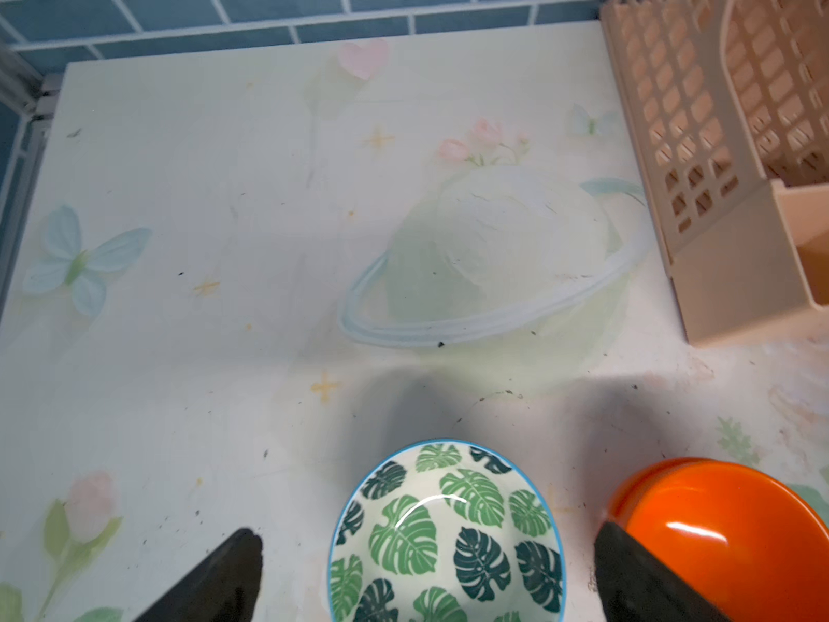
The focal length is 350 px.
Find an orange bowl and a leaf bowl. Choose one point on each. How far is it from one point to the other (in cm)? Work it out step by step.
Orange bowl: at (725, 525), depth ≈ 21.6 cm
Leaf bowl: at (445, 549), depth ≈ 22.0 cm
Gap in the image plane ≈ 17.5 cm
Depth gap = 22.0 − 21.6 = 0.4 cm
Total distance = √(gap in the image plane² + depth gap²) = √(17.5² + 0.4²) = 17.5 cm
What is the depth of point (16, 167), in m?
0.338
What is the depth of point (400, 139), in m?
0.324
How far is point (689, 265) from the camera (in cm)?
24.8
